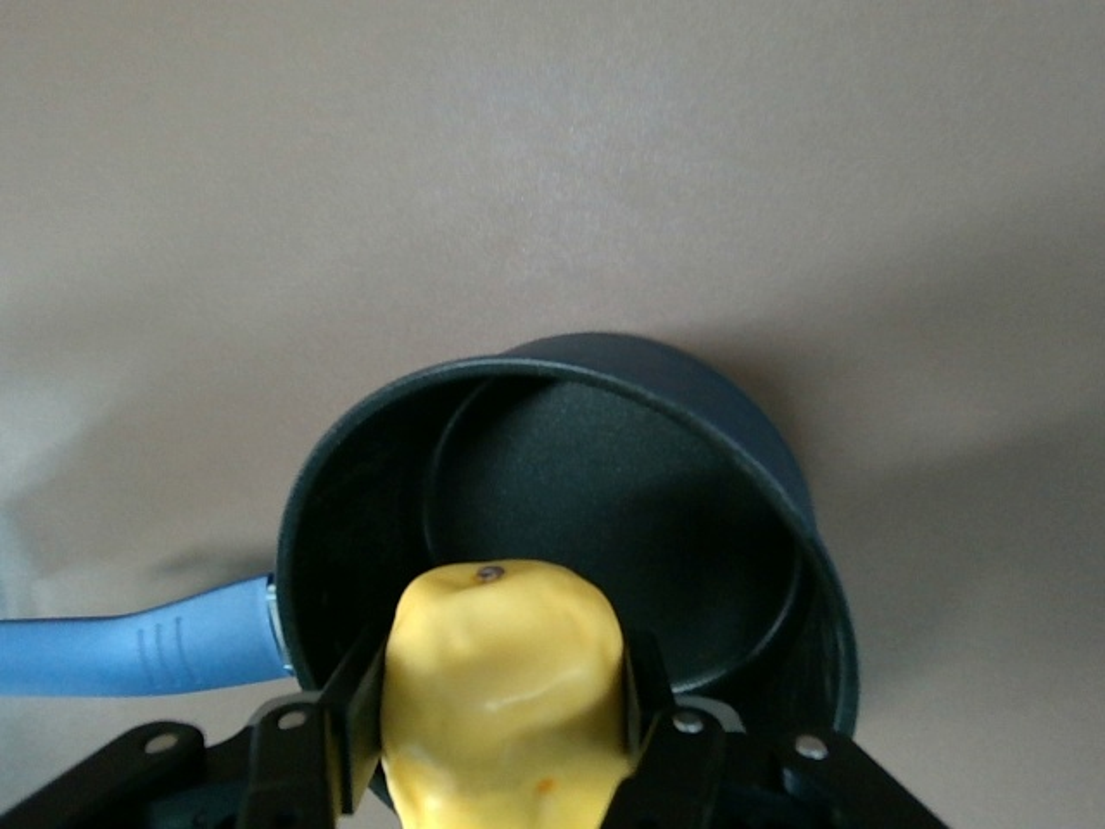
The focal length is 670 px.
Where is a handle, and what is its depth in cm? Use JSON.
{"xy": [209, 639], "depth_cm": 26.3}
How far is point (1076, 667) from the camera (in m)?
0.220
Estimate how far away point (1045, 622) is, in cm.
22.0
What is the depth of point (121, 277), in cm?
31.1
